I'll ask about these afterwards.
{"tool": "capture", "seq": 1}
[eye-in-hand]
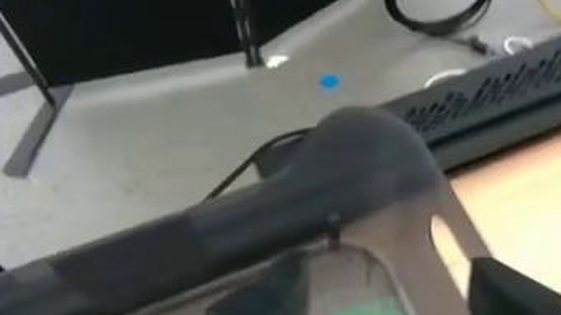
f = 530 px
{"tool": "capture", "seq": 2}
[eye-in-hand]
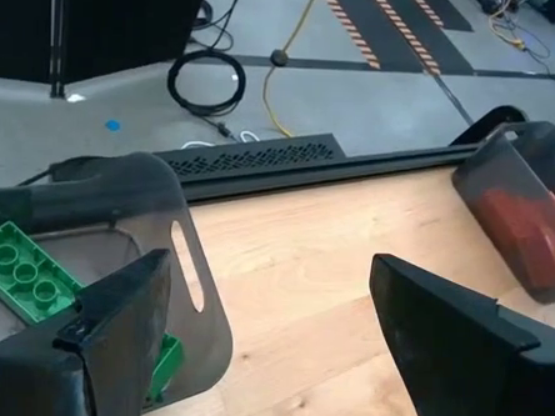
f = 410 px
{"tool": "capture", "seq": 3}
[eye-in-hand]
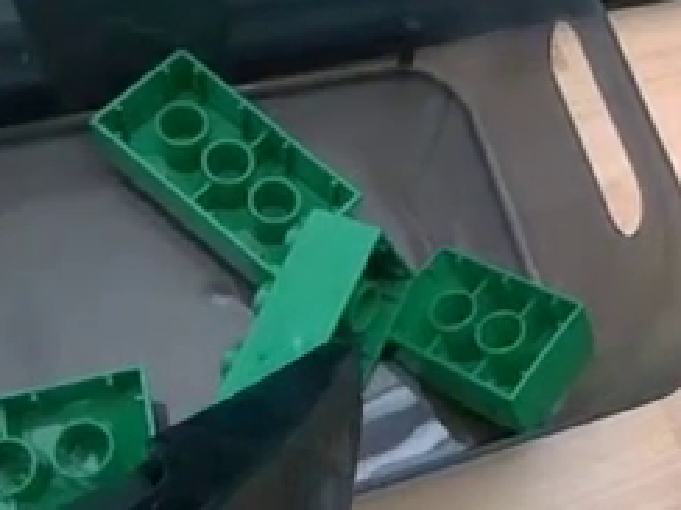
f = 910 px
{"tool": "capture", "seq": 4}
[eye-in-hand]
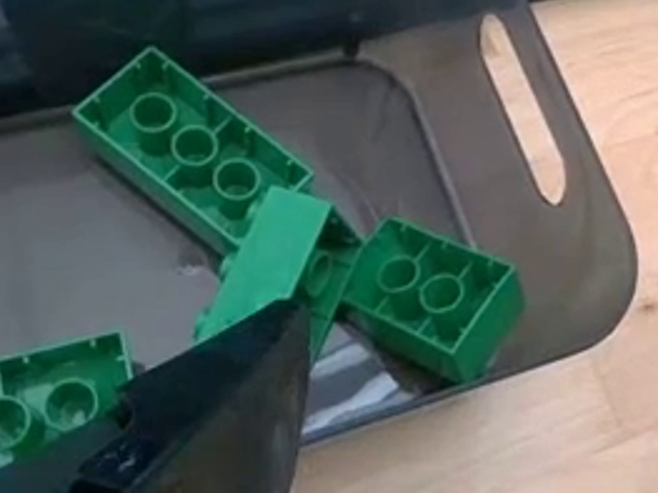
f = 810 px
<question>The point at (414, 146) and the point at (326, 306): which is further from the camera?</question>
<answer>point at (414, 146)</answer>
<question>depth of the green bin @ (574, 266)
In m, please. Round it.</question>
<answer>0.2</answer>
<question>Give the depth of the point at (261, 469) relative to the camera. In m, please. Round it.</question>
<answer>0.1</answer>
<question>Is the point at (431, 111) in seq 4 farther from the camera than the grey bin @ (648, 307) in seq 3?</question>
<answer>Yes</answer>
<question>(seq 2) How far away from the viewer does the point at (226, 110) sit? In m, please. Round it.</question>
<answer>1.6</answer>
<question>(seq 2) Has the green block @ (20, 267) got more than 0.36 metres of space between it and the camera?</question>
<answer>No</answer>
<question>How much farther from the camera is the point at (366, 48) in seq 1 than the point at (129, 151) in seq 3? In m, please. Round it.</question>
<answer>1.2</answer>
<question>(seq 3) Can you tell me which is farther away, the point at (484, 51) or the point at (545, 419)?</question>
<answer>point at (484, 51)</answer>
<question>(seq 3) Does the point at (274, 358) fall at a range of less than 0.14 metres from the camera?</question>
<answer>No</answer>
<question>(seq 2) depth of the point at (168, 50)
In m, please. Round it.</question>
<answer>1.5</answer>
